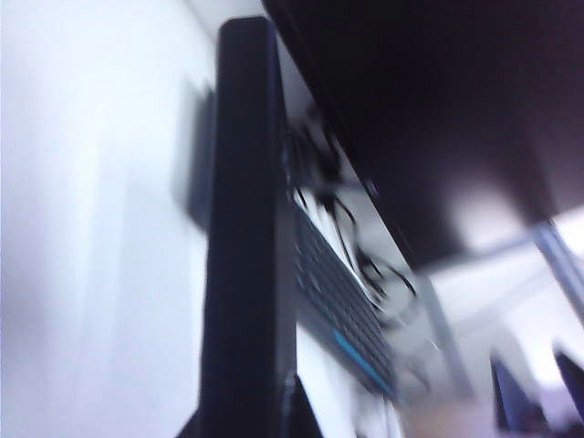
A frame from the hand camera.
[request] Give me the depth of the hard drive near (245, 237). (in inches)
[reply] 2.9 inches
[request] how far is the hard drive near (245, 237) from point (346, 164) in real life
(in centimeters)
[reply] 53.5 centimeters
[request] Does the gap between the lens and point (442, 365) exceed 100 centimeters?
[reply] no
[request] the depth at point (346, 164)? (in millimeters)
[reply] 597 millimeters
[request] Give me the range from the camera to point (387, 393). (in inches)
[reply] 21.0 inches
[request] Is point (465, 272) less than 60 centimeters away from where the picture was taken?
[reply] no
